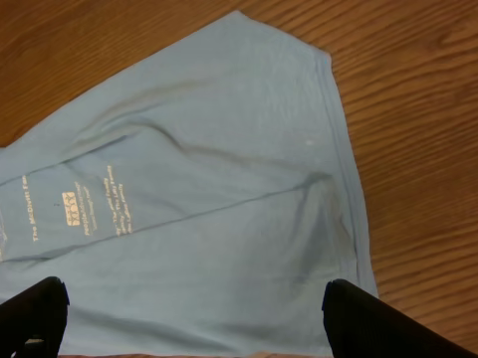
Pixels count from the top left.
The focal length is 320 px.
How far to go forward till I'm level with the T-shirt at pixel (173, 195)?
About 0.245 m.

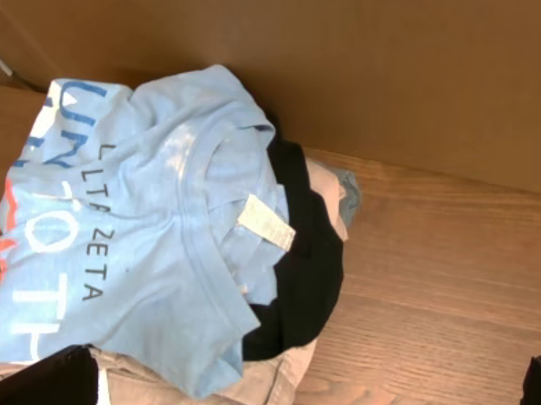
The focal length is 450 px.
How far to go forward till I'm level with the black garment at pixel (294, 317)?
About 0.214 m.

